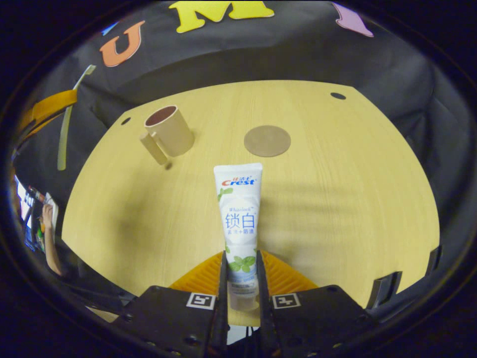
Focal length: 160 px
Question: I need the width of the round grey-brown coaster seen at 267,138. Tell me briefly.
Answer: It's about 88 mm across.

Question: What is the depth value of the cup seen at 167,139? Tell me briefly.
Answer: About 255 mm from the camera.

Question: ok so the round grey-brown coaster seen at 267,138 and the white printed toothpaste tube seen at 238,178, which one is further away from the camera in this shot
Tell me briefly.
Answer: The round grey-brown coaster is the more distant one.

